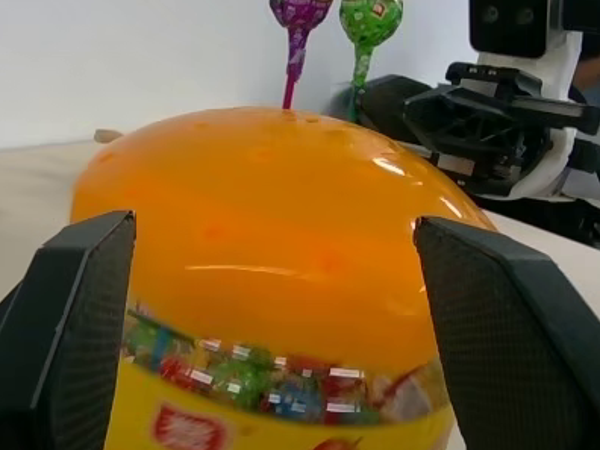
Which sits closer to the camera, the point at (56, 347) or the point at (134, 437), in this frame?

The point at (56, 347).

which of the point at (243, 253) and the point at (214, 125) does the camera see from farther away

The point at (214, 125).

How far off is the point at (297, 276) from whoever took this picture?

About 13.8 centimeters.

Is the separation between the point at (523, 250) and the camera under 4.4 centimeters? Return a boolean.

False

Looking at this photo, what's the depth of the point at (552, 305)?

About 7.2 centimeters.

